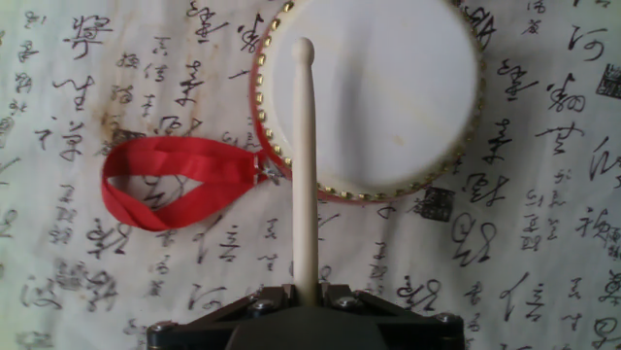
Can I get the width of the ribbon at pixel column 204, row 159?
8.2cm
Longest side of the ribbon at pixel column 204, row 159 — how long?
13.7cm
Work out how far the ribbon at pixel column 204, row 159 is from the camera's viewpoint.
40.0cm
